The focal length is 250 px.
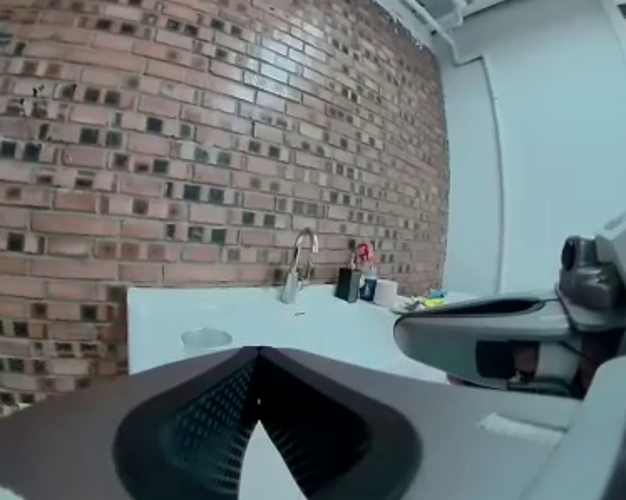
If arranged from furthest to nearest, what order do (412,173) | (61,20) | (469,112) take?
(469,112) > (412,173) > (61,20)

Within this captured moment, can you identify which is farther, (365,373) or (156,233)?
(156,233)

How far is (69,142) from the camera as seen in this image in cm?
41.8

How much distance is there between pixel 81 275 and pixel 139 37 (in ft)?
2.386

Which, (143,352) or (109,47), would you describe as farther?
(109,47)

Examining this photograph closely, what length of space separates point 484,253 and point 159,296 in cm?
183.1

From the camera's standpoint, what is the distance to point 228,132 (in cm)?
70.4

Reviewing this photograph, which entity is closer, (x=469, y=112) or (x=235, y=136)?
(x=235, y=136)

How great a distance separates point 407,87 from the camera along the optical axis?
136.1cm

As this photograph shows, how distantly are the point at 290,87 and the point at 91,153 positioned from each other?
0.721 m

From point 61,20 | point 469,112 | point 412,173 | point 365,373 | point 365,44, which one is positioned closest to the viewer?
point 365,373

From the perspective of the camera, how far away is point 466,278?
1.674m

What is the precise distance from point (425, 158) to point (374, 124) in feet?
1.755

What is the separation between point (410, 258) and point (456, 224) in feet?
1.863

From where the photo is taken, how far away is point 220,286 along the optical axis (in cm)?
75.4

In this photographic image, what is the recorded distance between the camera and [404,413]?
6.1 cm

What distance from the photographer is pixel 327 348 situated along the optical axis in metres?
0.606

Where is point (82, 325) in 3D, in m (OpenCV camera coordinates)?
(-0.606, 0.229, 0.499)

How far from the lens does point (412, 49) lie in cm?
143.0

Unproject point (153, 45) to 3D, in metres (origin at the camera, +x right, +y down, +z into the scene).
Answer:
(-0.449, -0.613, 0.504)

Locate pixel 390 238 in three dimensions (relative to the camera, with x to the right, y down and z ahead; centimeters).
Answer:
(39.8, -5.6, 130.3)

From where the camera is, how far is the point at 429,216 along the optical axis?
1.567m

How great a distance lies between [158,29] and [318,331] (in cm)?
104.0
